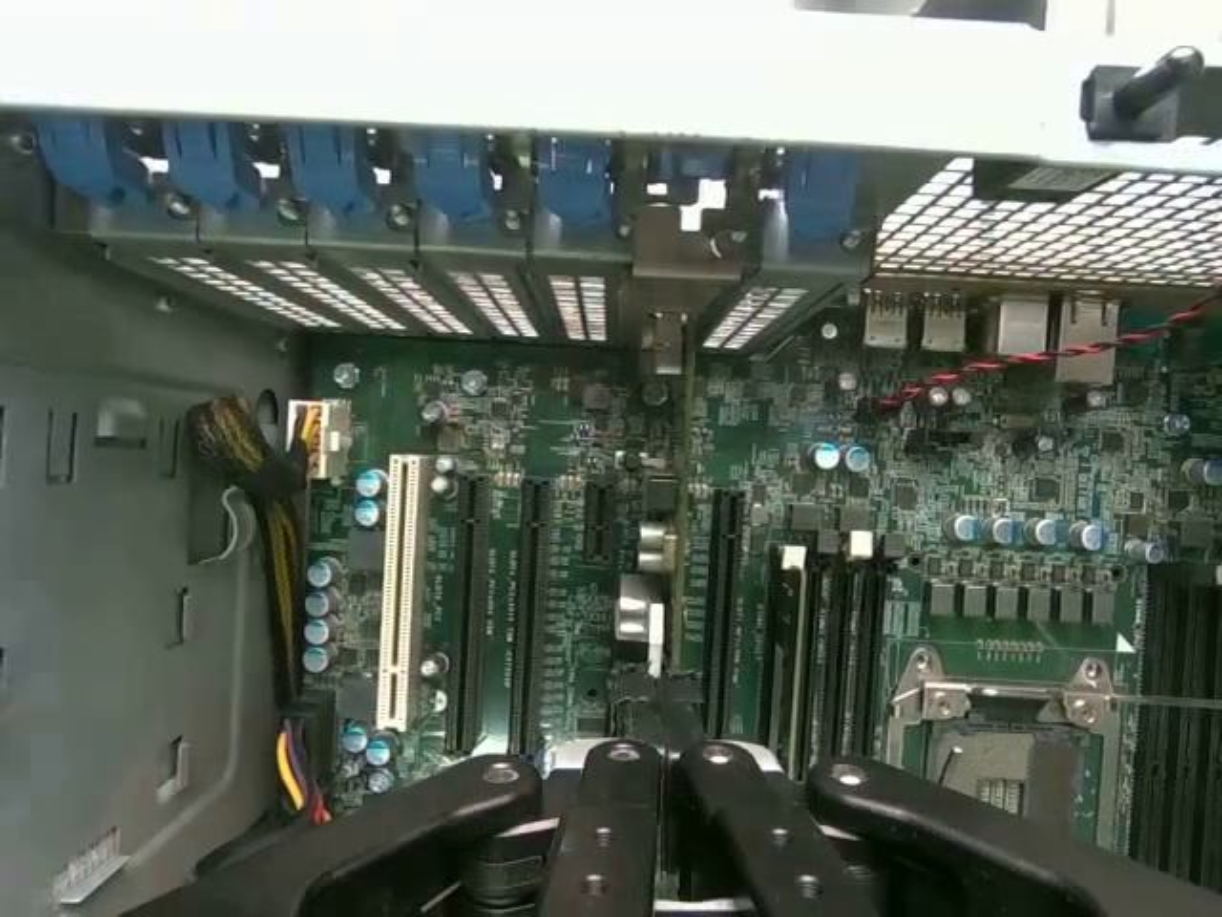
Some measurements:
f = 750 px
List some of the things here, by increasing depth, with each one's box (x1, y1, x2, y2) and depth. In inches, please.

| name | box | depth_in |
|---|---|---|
| blue plastic clip | [36, 115, 149, 208] | 4.8 |
| blue plastic clip | [785, 151, 859, 243] | 4.8 |
| blue plastic clip | [412, 132, 493, 222] | 4.8 |
| blue plastic clip | [284, 126, 376, 216] | 4.8 |
| blue plastic clip | [162, 120, 262, 212] | 4.9 |
| blue plastic clip | [538, 139, 611, 225] | 4.9 |
| black yellow cable bundle | [187, 395, 311, 707] | 7.0 |
| red black twisted wire | [876, 288, 1222, 409] | 8.8 |
| green computer motherboard | [309, 311, 1222, 865] | 9.5 |

